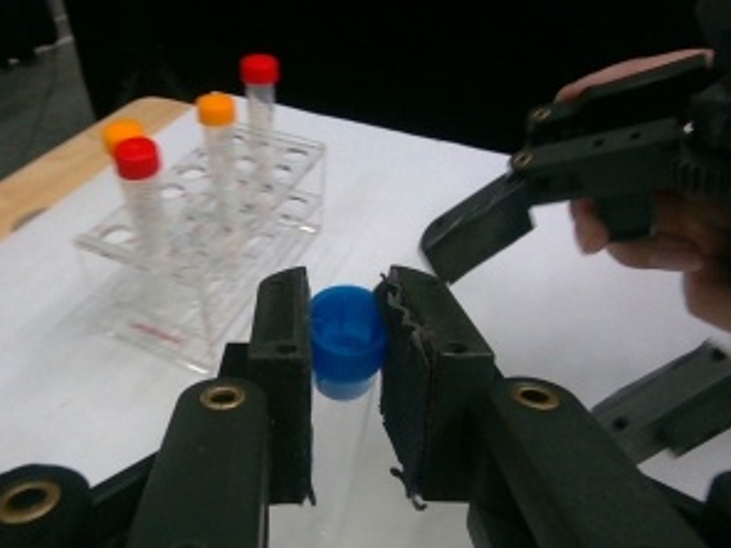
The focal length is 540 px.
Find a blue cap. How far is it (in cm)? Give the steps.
Location: (349, 334)
Edges: (349, 287), (349, 398)
Size in pixels = 398 - 287 = 111 px
Actual size ≈ 2.1 cm
Distance from the camera = focal length * actual size / size in pixels = 540 * 2.1 / 111 = 10.2 cm
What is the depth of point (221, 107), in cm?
29.0
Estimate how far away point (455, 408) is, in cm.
7.6
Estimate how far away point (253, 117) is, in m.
0.34
